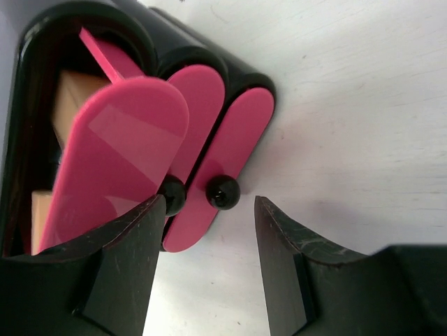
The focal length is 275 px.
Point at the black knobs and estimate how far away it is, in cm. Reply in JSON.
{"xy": [222, 191], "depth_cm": 22.8}
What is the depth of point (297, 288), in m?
0.069
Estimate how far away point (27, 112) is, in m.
0.130
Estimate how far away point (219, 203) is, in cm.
23.1
